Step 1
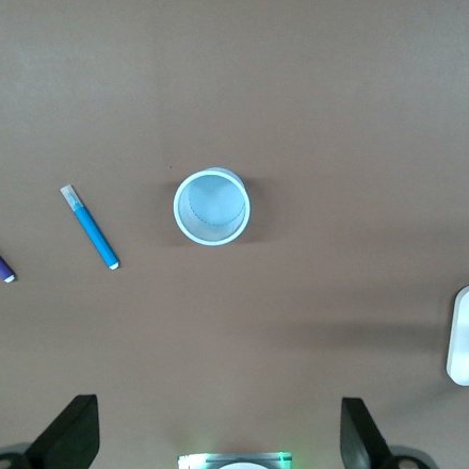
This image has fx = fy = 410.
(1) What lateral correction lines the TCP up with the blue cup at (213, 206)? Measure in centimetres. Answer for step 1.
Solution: Left by 3.8 centimeters.
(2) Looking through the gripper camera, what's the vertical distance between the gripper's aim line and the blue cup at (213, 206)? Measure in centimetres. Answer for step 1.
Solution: Up by 8.3 centimeters.
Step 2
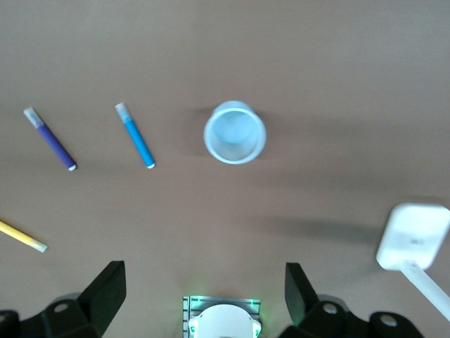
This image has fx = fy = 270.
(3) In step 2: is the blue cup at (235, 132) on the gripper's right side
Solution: Yep.
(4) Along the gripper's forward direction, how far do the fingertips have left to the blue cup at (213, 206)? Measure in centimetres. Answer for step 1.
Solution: 42.5 centimeters.
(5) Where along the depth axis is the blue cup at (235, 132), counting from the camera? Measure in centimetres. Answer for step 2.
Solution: 50.7 centimeters.
